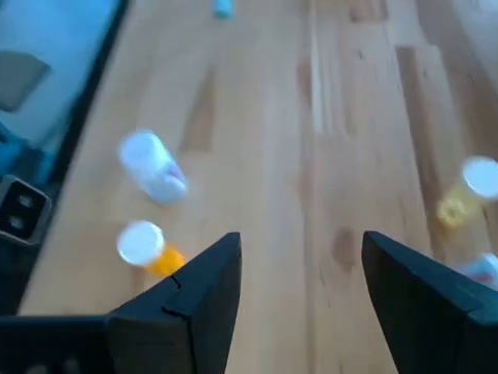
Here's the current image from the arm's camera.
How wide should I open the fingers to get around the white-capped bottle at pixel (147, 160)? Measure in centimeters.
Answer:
Around 3.3 cm, I'd say.
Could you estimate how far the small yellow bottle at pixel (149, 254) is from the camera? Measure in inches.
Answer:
That's 8.1 in.
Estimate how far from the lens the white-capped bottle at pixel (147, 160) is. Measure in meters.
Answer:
Estimated at 0.242 m.
